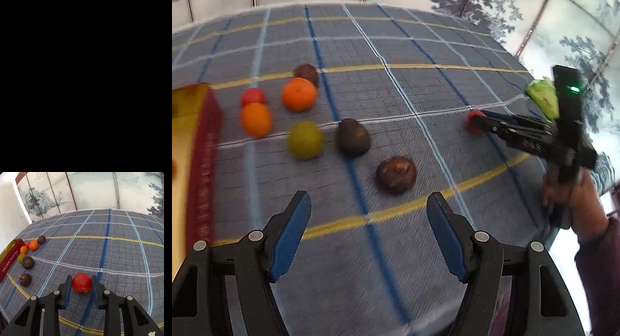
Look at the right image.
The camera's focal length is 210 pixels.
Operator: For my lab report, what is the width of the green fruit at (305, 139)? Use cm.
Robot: 3.6 cm
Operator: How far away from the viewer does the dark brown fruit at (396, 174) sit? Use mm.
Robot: 189 mm
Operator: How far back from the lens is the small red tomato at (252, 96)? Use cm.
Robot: 21.3 cm
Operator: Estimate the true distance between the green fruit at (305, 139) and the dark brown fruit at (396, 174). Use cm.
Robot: 9.0 cm
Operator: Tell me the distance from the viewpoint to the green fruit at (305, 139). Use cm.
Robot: 19.0 cm
